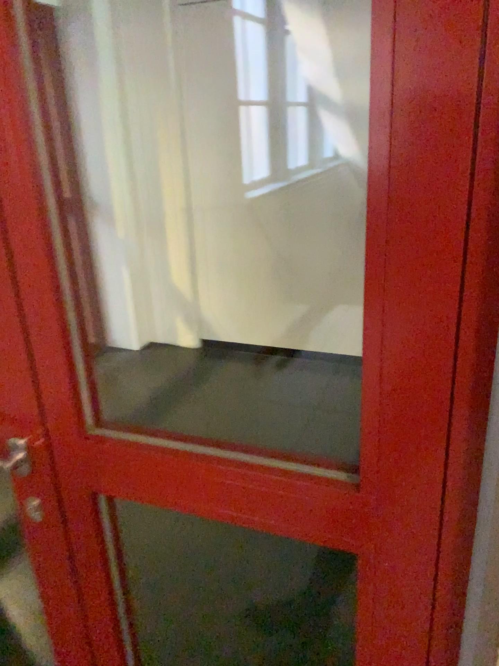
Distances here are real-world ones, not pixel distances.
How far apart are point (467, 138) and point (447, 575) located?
0.49 metres

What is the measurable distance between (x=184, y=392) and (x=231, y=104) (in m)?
1.75

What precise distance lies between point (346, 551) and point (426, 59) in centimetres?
57

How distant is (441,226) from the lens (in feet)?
1.69

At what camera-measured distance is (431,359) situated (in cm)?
56

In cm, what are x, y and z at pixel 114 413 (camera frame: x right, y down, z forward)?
(-76, 50, 312)

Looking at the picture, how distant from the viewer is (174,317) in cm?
396

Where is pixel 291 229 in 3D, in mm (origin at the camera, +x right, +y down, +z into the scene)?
(265, -601, 3430)

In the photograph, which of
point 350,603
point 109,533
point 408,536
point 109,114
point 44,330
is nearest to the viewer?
point 408,536

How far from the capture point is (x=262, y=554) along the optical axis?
2.06 meters

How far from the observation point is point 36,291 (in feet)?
2.43

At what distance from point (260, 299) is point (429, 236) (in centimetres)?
316

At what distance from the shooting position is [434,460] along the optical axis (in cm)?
60

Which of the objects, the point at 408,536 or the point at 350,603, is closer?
the point at 408,536

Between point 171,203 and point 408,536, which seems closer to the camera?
point 408,536

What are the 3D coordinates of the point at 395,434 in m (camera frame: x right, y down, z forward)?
(0.16, 0.12, 0.61)

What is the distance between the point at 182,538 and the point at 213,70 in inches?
102

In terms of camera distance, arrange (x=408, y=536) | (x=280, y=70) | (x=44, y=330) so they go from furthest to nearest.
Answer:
(x=280, y=70), (x=44, y=330), (x=408, y=536)

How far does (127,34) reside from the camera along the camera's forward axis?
131 inches

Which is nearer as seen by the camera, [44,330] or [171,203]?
[44,330]

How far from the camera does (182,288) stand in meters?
3.86

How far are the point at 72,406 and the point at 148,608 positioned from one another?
52.3 inches

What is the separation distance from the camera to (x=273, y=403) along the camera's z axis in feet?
10.2
